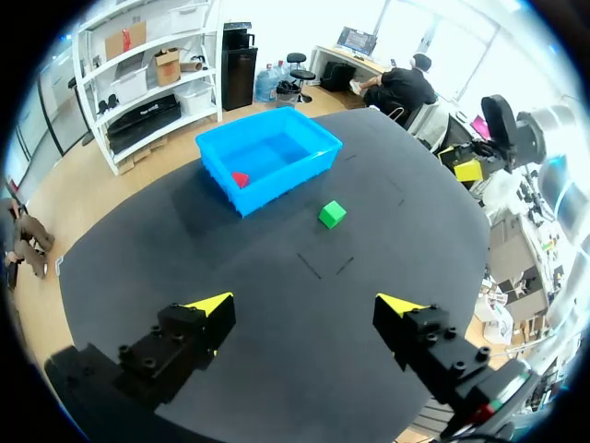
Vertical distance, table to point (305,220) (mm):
0
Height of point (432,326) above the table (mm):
207
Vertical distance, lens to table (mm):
271
